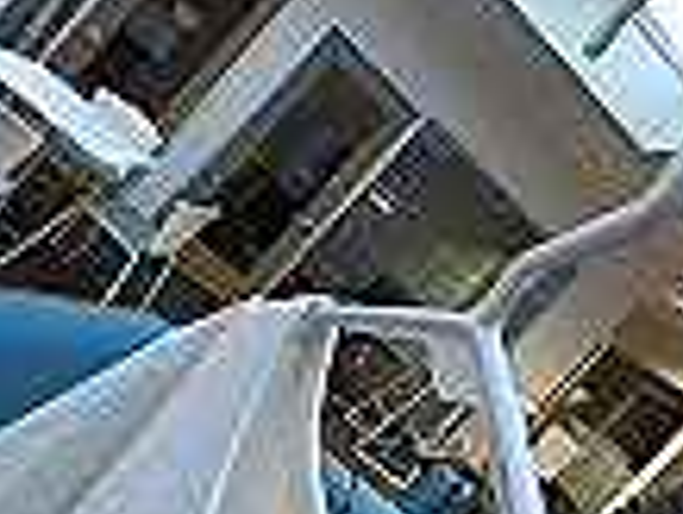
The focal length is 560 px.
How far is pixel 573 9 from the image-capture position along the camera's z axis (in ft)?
12.229

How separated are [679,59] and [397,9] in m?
2.146

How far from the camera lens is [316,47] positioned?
4584 millimetres

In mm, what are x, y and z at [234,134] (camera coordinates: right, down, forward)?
(-829, -961, 4571)

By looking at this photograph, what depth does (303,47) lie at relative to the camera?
454.0cm

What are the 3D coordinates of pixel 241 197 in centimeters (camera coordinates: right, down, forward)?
(-79.6, -47.6, 464.4)

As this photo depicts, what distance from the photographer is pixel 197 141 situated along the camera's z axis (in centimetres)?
452.9

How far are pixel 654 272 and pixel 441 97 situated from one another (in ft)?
7.270

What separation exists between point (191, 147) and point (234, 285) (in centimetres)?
112.4

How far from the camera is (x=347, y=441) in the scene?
3.874 metres

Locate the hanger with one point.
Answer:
[629, 222]

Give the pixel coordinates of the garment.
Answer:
(159, 448)

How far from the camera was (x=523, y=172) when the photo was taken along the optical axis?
4.711 m

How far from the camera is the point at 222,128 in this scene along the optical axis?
454.1cm

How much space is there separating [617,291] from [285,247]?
2.684m

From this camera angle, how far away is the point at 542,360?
421.8cm
